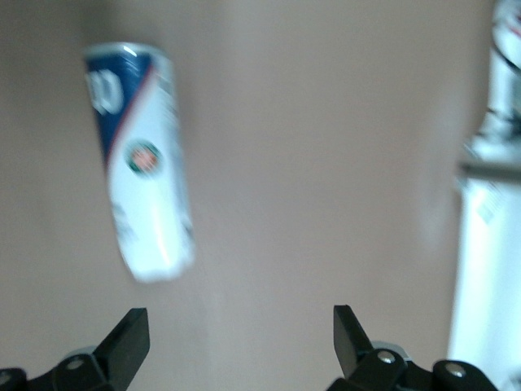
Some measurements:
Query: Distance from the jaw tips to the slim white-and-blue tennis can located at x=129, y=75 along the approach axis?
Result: 11.3 cm
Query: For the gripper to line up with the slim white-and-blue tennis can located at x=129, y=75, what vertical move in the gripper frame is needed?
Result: up 14.8 cm
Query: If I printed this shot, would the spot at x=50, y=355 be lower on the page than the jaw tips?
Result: yes
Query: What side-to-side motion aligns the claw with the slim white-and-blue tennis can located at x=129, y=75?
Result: left 9.8 cm
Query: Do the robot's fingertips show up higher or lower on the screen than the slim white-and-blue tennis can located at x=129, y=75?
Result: lower
